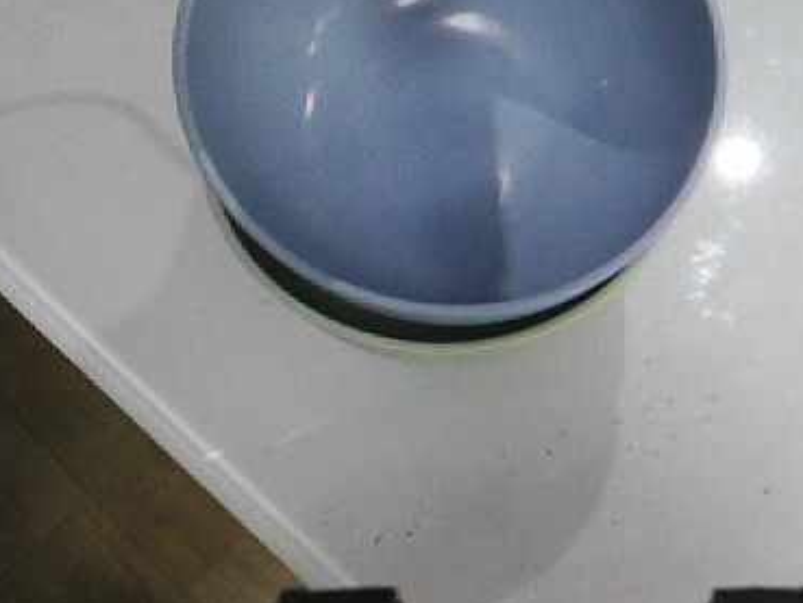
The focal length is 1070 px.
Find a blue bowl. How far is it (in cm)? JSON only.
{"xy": [453, 146], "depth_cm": 33.7}
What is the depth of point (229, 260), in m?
0.347
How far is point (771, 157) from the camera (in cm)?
36.2
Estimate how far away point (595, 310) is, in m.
0.343
